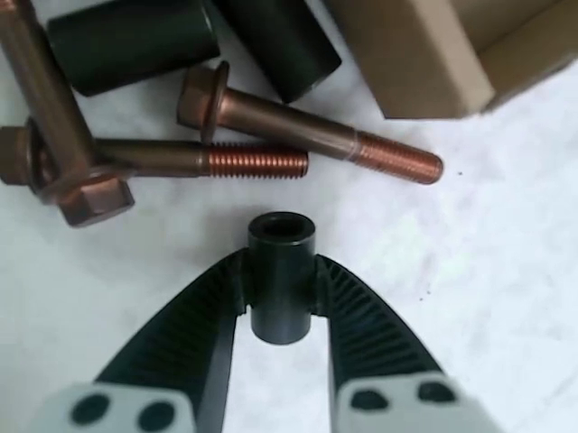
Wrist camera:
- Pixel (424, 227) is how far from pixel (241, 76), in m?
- 0.071 m
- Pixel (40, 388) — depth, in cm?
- 11.8 cm
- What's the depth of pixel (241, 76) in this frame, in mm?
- 109 mm
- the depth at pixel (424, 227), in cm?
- 12.8 cm
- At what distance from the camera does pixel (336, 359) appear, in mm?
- 85 mm
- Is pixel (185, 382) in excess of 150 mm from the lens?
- no
